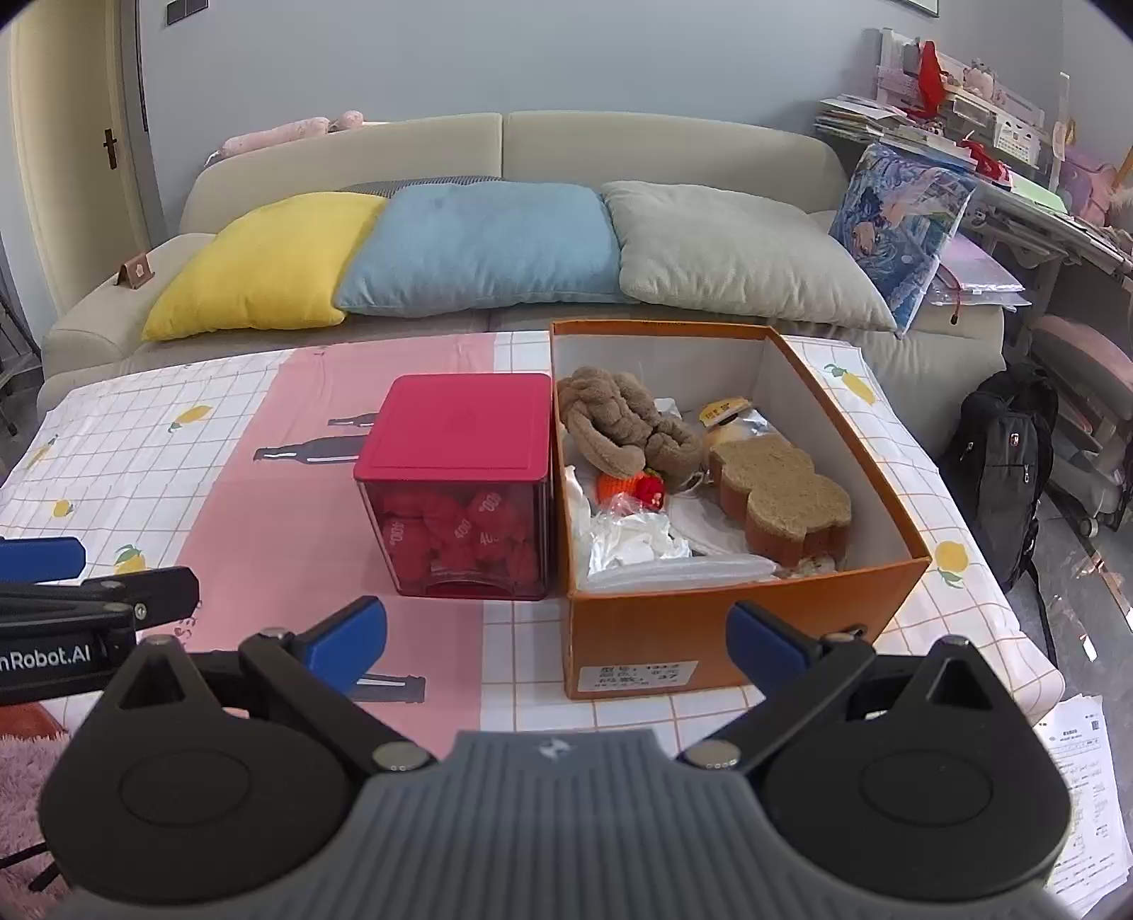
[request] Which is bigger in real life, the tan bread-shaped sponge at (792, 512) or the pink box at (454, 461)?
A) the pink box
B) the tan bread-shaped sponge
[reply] A) the pink box
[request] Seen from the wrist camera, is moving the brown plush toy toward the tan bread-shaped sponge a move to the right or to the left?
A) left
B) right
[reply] B) right
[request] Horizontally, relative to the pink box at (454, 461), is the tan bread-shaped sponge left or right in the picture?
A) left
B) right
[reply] B) right
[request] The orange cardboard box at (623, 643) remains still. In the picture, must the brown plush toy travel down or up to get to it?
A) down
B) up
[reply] A) down
